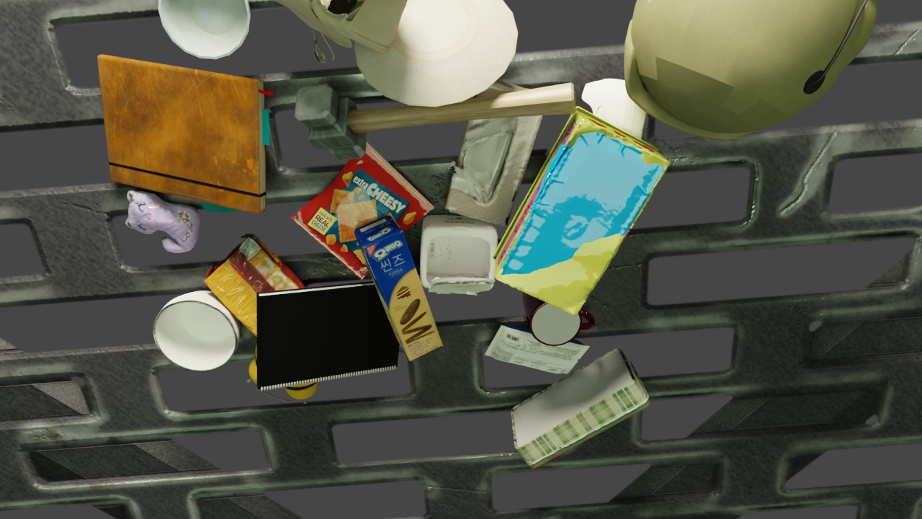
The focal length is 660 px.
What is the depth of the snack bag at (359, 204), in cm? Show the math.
Opposite edges: (326, 249), (401, 174)
True size ≈ 14.4 cm
Apparent size = √((401 − 326)² + (249 − 174)²) = 106 px
Depth = focal length × true size / apparent size = 660 × 14.4 / 106 = 89.7 cm
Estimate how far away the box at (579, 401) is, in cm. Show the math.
Opposite edges: (514, 444), (637, 373)
True size ≈ 21.2 cm
Apparent size = √((637 − 514)² + (444 − 373)²) = 142 px
Depth = focal length × true size / apparent size = 660 × 21.2 / 142 = 98.5 cm
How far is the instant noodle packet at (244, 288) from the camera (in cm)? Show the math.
Opposite edges: (245, 234), (300, 289)
True size ≈ 10.8 cm
Apparent size = √((300 − 245)² + (289 − 234)²) = 78 px
Depth = focal length × true size / apparent size = 660 × 10.8 / 78 = 91.4 cm
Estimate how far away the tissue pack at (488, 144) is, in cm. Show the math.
Opposite edges: (518, 86), (471, 218)
True size ≈ 18.3 cm
Apparent size = √((518 − 471)² + (218 − 86)²) = 140 px
Depth = focal length × true size / apparent size = 660 × 18.3 / 140 = 86.3 cm
